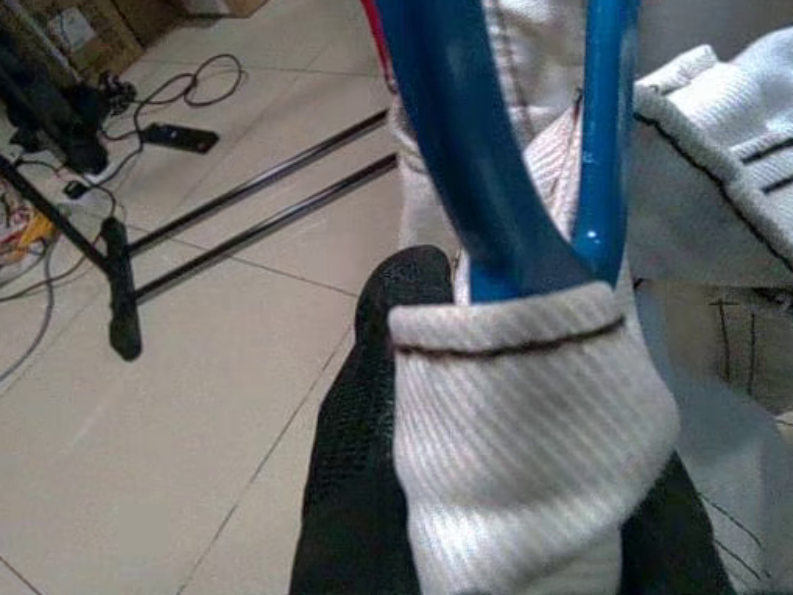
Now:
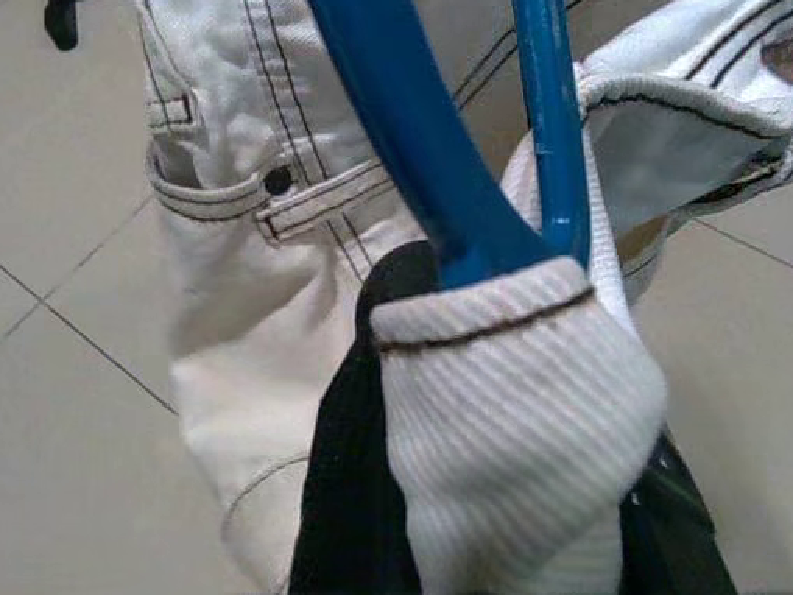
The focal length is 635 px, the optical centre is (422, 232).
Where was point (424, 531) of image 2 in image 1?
moved
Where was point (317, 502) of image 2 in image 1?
on the gripper
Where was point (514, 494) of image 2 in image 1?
moved
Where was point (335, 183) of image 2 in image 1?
out of view
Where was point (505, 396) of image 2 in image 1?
moved
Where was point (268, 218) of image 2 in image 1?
out of view
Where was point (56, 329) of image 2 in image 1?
out of view
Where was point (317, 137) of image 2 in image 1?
out of view
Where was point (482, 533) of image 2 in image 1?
moved
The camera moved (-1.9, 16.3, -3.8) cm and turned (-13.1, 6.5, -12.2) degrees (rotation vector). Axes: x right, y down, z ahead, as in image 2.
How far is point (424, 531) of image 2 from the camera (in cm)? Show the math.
Same point in image 1: it moved, so can't triangulate
Depth by eye ≈ 6.0 cm
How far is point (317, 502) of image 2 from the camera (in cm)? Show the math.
Same point in image 1: it moves with the camera, so can't triangulate
Depth by eye ≈ 6.6 cm
